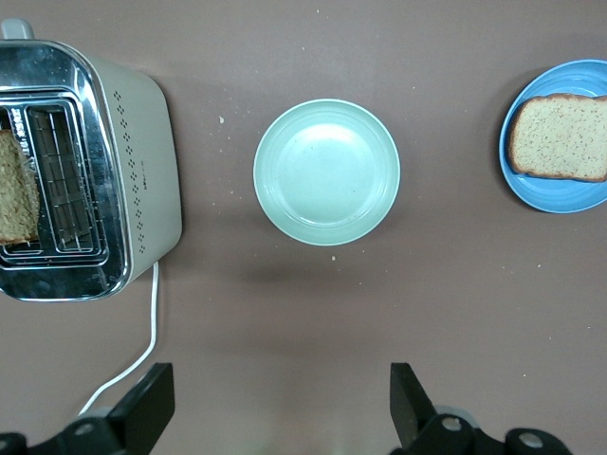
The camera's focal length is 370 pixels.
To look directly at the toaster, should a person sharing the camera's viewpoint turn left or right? Left
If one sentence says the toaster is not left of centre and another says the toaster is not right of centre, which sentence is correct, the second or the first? The second
